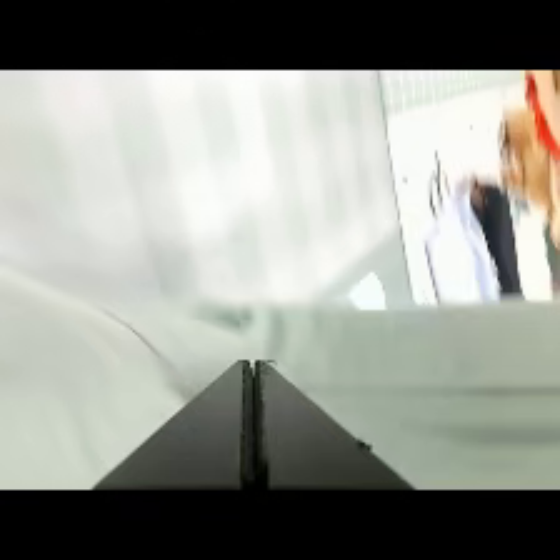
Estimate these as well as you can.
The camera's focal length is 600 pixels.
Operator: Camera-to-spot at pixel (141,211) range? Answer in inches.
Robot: 12.3 inches
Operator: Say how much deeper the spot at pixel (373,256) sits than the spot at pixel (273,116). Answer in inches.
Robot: 6.9 inches
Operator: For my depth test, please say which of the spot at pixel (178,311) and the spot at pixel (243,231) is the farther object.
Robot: the spot at pixel (243,231)
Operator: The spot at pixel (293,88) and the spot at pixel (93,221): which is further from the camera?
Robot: the spot at pixel (293,88)
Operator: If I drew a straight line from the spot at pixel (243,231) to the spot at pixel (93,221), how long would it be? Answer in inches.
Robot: 5.2 inches
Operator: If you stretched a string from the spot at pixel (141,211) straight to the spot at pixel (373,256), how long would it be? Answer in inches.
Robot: 13.4 inches
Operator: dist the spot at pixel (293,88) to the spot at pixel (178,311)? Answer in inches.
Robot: 8.2 inches
